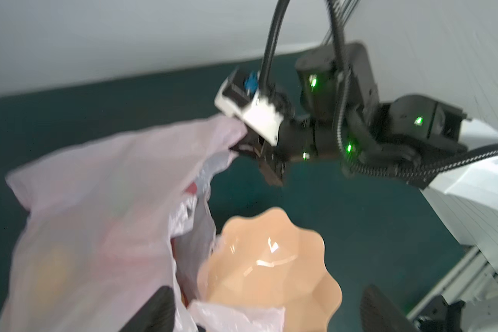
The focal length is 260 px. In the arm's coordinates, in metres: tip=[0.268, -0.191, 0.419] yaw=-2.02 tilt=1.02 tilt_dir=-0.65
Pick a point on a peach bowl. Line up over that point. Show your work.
Peach bowl: at (264, 269)
Spot straight below the gripper: (191, 314)
Gap right in the picture ≈ 0.125 m
Gap up in the picture ≈ 0.069 m
Picture right, in the arm's axes = (cos(yaw), sin(yaw)) = (cos(-2.02), sin(-2.02)) = (-0.434, -0.901)
Picture up, in the arm's axes = (-sin(yaw), cos(yaw)) = (0.901, -0.434)
Move = gap right × picture right + gap up × picture up = 0.125 × (-0.434, -0.901) + 0.069 × (0.901, -0.434) = (0.008, -0.143) m
Goal = tip + move = (0.268, -0.191) + (0.008, -0.143) = (0.276, -0.334) m
Distance to move = √(0.008² + (-0.143)²) = 0.143 m
Lined up before moving (within 0.02 m)? 0.143 ≥ 0.02, so no
